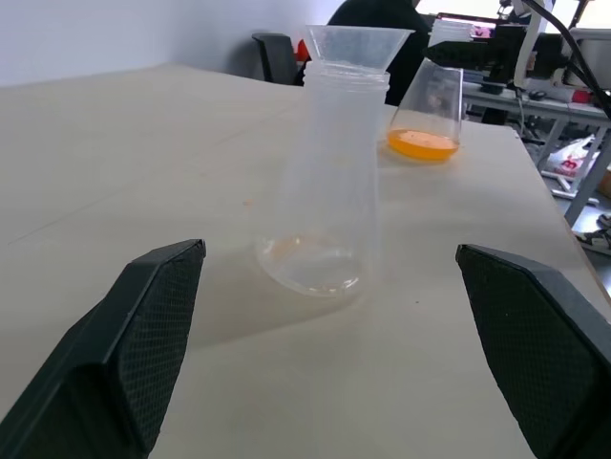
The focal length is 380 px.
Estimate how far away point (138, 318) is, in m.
0.063
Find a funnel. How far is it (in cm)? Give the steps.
Position in the image: (361, 47)
Edges: (307, 45), (397, 51)
Size in pixels = √((397 - 307)² + (51 - 45)²) = 90 px
Physical size ≈ 4.2 cm
Distance = focal length · physical size / size in pixels = 380 · 4.2 / 90 = 17.7 cm
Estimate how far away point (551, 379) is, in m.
0.065
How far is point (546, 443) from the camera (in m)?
0.065
